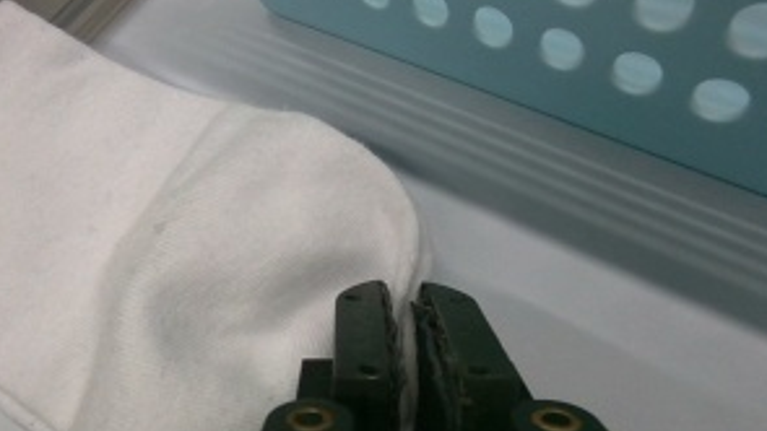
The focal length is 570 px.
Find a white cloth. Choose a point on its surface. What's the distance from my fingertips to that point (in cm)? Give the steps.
Where the fingertips would meet: pixel (396, 336), depth ≈ 11.2 cm
White cloth: pixel (107, 232), depth ≈ 12.3 cm
Ahead = object depth - fingertip depth = 12.3 - 11.2 = 1.1 cm
Right of the fingertips ≈ -6.2 cm
Down from the fingertips ≈ -2.2 cm
Distance = √(ahead² + right² + down²) = √(1.1² + (-6.2)² + (-2.2)²) = 6.7 cm
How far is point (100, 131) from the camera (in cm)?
14.1
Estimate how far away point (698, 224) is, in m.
0.115
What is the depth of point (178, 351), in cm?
9.8
